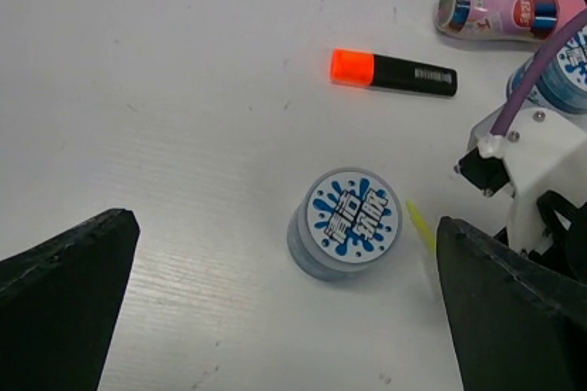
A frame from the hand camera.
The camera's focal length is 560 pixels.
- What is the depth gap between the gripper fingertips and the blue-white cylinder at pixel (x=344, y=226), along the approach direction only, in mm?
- 106 mm.
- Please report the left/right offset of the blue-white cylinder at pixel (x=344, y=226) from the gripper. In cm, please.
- Right by 2.9 cm.
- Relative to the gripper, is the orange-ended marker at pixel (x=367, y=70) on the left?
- No.
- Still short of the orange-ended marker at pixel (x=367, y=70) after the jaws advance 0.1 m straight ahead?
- Yes.
